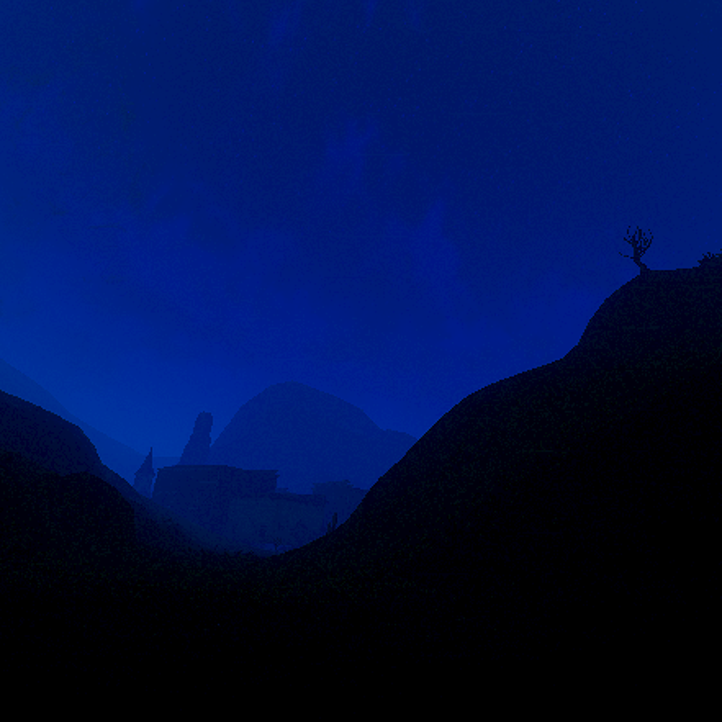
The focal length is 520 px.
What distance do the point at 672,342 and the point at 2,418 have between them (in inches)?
1827

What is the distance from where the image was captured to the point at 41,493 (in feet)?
76.1

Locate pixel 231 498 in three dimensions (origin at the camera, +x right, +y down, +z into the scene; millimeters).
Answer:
(-19497, 20930, 82105)

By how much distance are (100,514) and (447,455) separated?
16199 mm

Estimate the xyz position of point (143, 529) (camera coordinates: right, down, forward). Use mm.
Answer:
(-14480, 11285, 36623)

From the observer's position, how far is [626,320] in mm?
32339

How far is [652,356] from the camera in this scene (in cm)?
2298

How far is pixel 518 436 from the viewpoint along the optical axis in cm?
2129

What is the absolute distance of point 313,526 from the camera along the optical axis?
266ft

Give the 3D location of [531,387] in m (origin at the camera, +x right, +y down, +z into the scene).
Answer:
(8.84, 1.36, 26.52)

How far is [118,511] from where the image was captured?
2574 cm

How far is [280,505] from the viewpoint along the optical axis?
76.4 metres

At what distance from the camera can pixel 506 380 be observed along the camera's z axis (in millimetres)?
31236

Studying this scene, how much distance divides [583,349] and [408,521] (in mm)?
17242

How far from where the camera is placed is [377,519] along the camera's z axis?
79.3 ft
